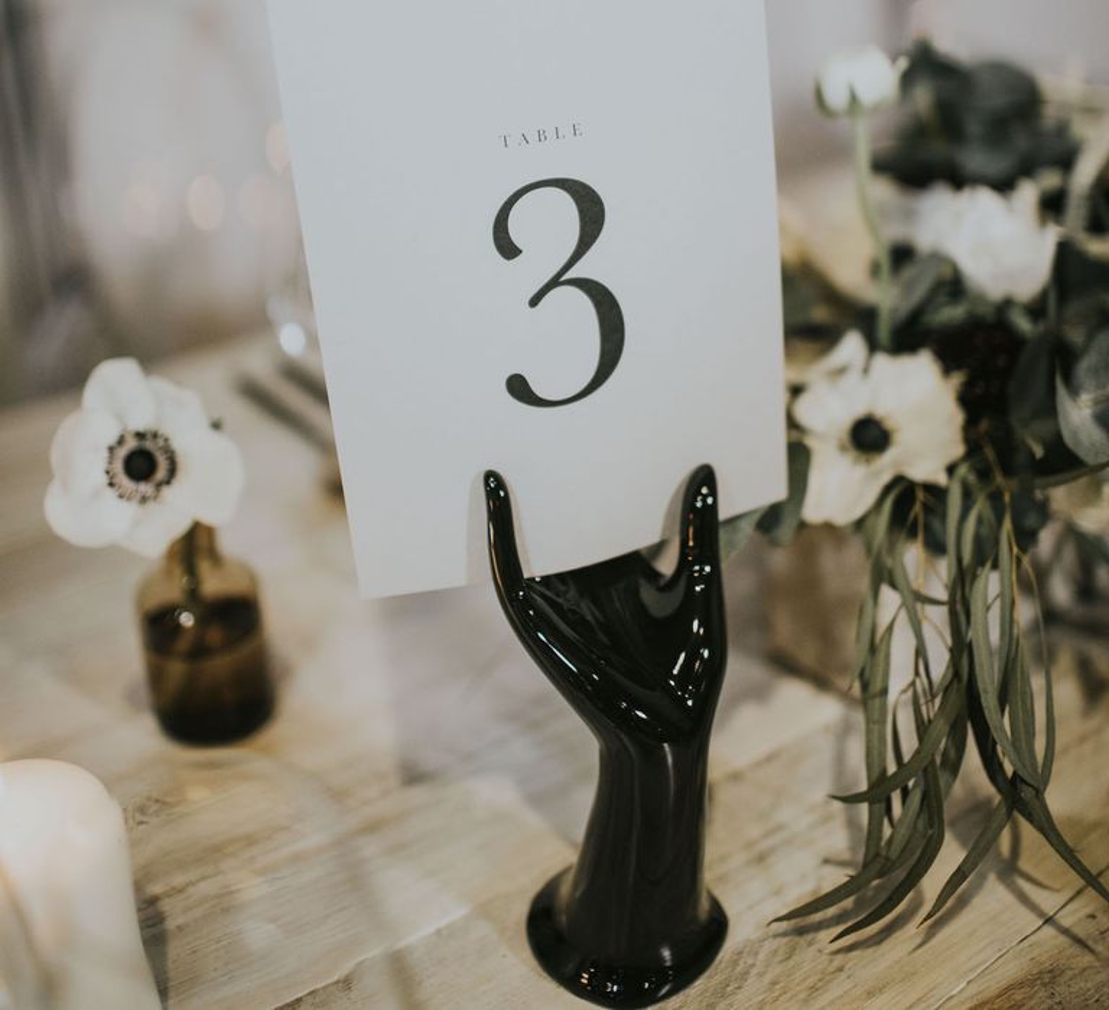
Input: From where this photo was taken, how far away is the long green leaf @ column 877, row 733? Tell me briefly.
Output: 58.4 centimetres from the camera.
Input: How wide is the flower stem @ column 875, row 230 where the fingers would close on it? Tell me briefly.
Output: 0.5 centimetres wide.
Input: Measure longest side of the printed number 3. Answer in a sentence.
Output: It measures roughly 6.4 centimetres.
